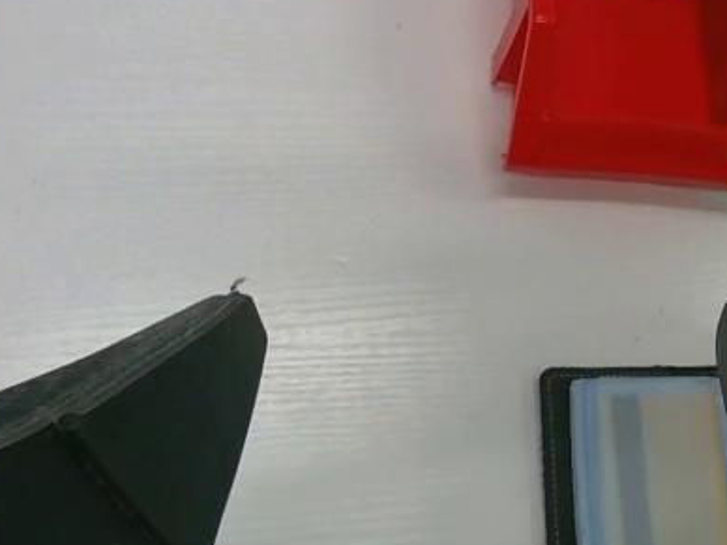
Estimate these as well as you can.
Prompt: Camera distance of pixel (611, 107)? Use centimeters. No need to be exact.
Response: Close to 36cm.

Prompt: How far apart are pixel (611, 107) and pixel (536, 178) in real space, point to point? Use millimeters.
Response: It's about 52mm.

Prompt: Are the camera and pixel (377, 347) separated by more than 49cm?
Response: No

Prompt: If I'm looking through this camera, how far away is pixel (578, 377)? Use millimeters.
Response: Estimated at 330mm.

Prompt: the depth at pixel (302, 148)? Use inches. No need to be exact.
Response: 14in.

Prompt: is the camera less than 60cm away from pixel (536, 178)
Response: Yes

